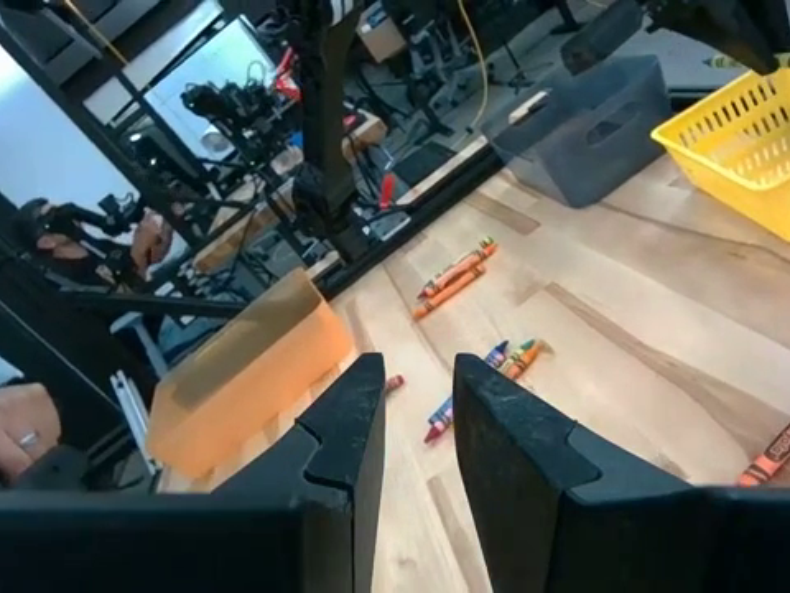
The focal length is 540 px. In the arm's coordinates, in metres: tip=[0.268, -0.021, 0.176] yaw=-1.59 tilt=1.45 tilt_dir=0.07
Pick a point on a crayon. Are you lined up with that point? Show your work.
Crayon: pixel (764, 468)
Where the gripper would land, going straight down: below the image
Gap right in the image ≈ 0.065 m
Gap up in the image ≈ 0.091 m
Image right, in the arm's axes = (cos(yaw), sin(yaw)) = (cos(-1.59), sin(-1.59)) = (-0.019, -1.000)
Image up, in the arm's axes = (-sin(yaw), cos(yaw)) = (1.000, -0.019)
Move = gap right × image right + gap up × image up = 0.065 × (-0.019, -1.000) + 0.091 × (1.000, -0.019) = (0.090, -0.067) m
Target = tip + move = (0.268, -0.021) + (0.090, -0.067) = (0.358, -0.088) m
Length of the move = √(0.090² + (-0.067)²) = 0.112 m
Lined up (within 0.02 m)? 0.112 ≥ 0.02, so no
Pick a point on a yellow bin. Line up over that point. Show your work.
Yellow bin: pixel (789, 145)
Where the gripper would land, going straight down: below the image
Gap right in the image ≈ 0.224 m
Gap up in the image ≈ 0.321 m
Image right, in the arm's axes = (cos(yaw), sin(yaw)) = (cos(-1.59), sin(-1.59)) = (-0.019, -1.000)
Image up, in the arm's axes = (-sin(yaw), cos(yaw)) = (1.000, -0.019)
Move = gap right × image right + gap up × image up = 0.224 × (-0.019, -1.000) + 0.321 × (1.000, -0.019) = (0.317, -0.230) m
Target = tip + move = (0.268, -0.021) + (0.317, -0.230) = (0.585, -0.251) m
Length of the move = √(0.317² + (-0.230)²) = 0.392 m
Lined up already (within 0.02 m)? 0.392 ≥ 0.02, so no
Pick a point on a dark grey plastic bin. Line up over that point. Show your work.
Dark grey plastic bin: pixel (576, 145)
Where the gripper would land, going straight down: below the image
Gap right in the image ≈ 0.105 m
Gap up in the image ≈ 0.409 m
Image right, in the arm's axes = (cos(yaw), sin(yaw)) = (cos(-1.59), sin(-1.59)) = (-0.019, -1.000)
Image up, in the arm's axes = (-sin(yaw), cos(yaw)) = (1.000, -0.019)
Move = gap right × image right + gap up × image up = 0.105 × (-0.019, -1.000) + 0.409 × (1.000, -0.019) = (0.407, -0.113) m
Target = tip + move = (0.268, -0.021) + (0.407, -0.113) = (0.675, -0.134) m
Length of the move = √(0.407² + (-0.113)²) = 0.422 m
Lined up already (within 0.02 m)? 0.422 ≥ 0.02, so no
